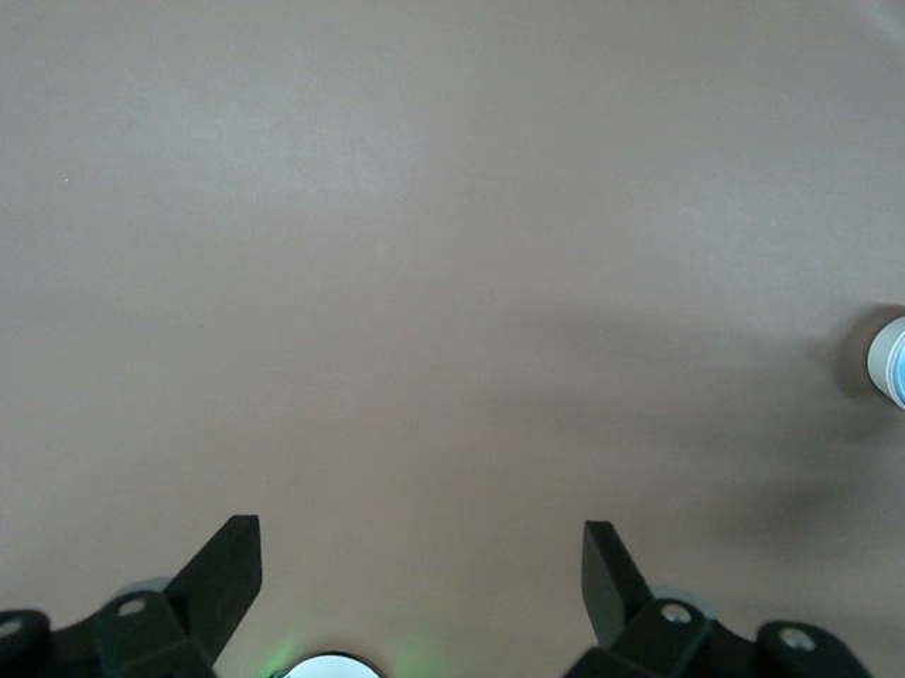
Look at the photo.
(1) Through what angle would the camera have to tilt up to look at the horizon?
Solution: 79°.
